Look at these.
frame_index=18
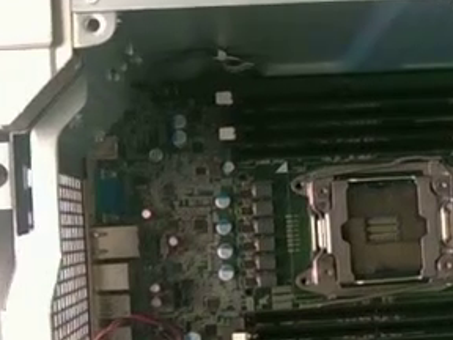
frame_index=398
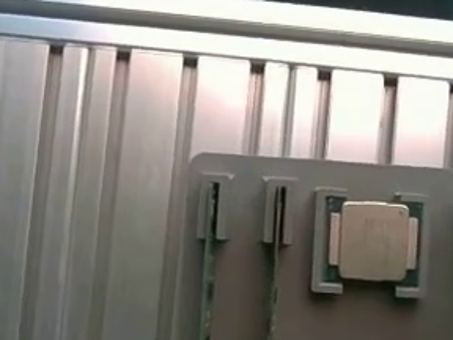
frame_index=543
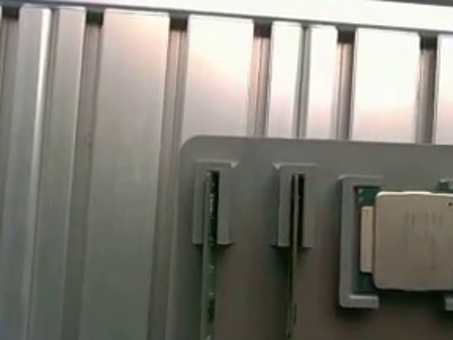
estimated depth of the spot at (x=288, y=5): 11.8 inches.
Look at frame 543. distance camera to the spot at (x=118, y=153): 11.5 inches.
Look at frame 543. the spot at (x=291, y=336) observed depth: 10.6 inches.
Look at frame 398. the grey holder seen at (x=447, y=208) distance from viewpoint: 13.9 inches.
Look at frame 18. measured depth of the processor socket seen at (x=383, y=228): 13.9 inches.
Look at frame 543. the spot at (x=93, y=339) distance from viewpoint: 11.1 inches.
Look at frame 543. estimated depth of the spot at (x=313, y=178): 10.3 inches.
